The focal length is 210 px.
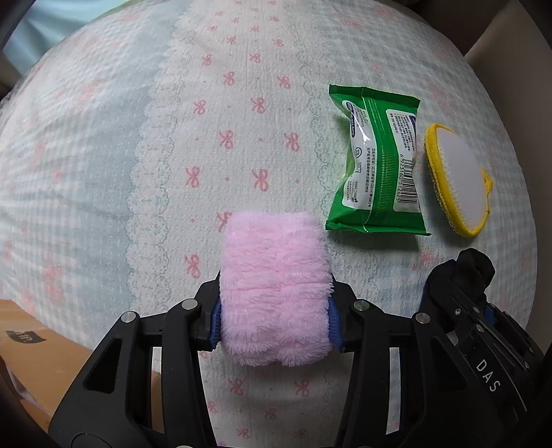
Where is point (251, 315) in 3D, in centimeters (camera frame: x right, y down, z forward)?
(-0.9, 3.5, 7.5)

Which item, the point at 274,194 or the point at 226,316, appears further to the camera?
the point at 274,194

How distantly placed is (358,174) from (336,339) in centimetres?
9.0

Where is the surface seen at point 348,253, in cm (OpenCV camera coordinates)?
(4.9, 2.0, 13.9)

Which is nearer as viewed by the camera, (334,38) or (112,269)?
(112,269)

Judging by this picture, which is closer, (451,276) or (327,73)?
(451,276)

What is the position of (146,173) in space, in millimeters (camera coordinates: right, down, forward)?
(-99, -37, 137)

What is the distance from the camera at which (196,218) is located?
5.38 inches

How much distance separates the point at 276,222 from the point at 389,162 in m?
0.077

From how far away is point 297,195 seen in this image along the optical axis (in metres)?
0.142

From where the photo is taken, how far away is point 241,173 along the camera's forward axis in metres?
0.142

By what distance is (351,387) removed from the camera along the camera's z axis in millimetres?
47

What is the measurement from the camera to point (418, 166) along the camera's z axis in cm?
15.0

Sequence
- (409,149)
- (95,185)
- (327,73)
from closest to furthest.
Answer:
(409,149) → (95,185) → (327,73)

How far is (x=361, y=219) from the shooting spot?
0.123m

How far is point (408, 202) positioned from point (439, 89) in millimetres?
210

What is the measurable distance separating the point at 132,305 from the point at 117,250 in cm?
4.3

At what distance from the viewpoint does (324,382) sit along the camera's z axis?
0.411ft

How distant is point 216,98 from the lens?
147 mm

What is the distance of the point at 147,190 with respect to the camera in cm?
13.6

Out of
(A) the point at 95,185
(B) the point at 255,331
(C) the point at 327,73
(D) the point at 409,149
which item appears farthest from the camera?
(C) the point at 327,73

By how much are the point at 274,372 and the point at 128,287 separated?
0.404ft

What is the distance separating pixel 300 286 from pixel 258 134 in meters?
0.113
